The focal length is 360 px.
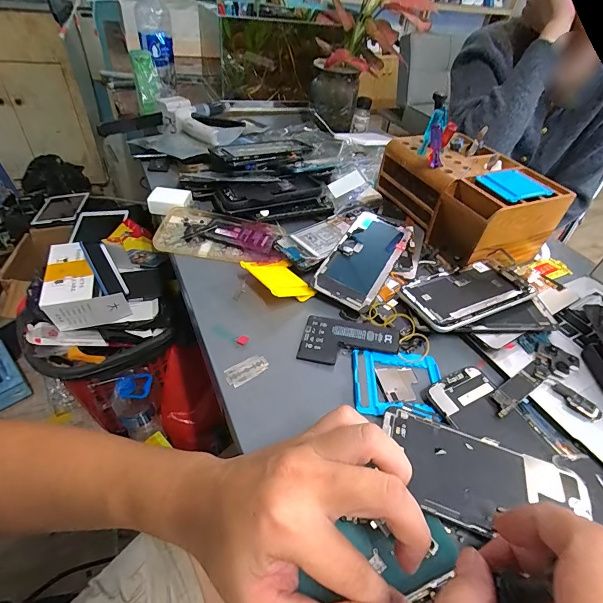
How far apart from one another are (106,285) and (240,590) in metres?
0.77

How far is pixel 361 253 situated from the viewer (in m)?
0.44

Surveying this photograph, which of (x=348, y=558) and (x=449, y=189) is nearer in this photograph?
(x=348, y=558)

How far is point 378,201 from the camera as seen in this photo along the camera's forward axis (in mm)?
555

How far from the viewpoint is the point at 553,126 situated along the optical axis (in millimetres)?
765

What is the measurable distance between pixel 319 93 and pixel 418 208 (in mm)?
385

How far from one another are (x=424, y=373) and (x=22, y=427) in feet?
1.20

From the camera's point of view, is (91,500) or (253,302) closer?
(91,500)

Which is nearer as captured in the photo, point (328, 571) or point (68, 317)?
point (328, 571)

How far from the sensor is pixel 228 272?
1.444ft

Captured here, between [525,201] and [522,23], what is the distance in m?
0.48

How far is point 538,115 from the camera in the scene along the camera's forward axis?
0.76m

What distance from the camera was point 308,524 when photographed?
184 mm

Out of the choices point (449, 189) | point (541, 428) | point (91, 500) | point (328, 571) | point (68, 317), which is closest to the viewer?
point (328, 571)

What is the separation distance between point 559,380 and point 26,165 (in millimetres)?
2239

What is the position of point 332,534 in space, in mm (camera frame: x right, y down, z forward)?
(16, 121, 188)

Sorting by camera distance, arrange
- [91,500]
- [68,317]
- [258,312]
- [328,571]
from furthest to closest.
1. [68,317]
2. [258,312]
3. [91,500]
4. [328,571]

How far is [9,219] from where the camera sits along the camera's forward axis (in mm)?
1508

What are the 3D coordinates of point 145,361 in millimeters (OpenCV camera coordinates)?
(-368, 143, 858)

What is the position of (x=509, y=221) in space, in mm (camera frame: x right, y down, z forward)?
(241, -93, 419)

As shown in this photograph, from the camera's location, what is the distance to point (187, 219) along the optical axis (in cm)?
49.2

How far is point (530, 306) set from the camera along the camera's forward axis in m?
0.40

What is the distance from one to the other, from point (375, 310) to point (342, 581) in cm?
26.0
